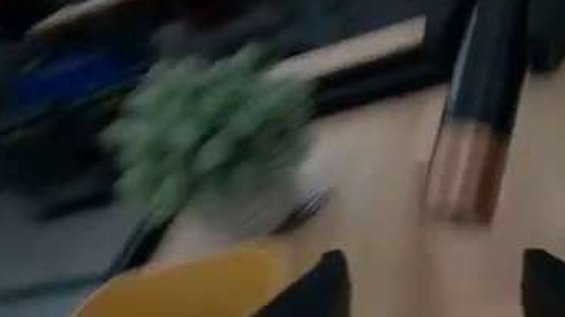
Question: What is the Euclidean distance between the battery located at column 480, row 107 and the surface at column 138, row 5 (metres)? Round it. Answer in JSON.
Answer: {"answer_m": 3.6}

Question: Is the surface at column 117, row 238 nearer to the camera than the battery located at column 480, row 107, or the other way round? Answer in JSON.
Answer: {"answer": "battery located at column 480, row 107"}

Question: Which is the more distant of the surface at column 20, row 217 and the surface at column 224, row 66? Answer in JSON.
Answer: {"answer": "surface at column 20, row 217"}

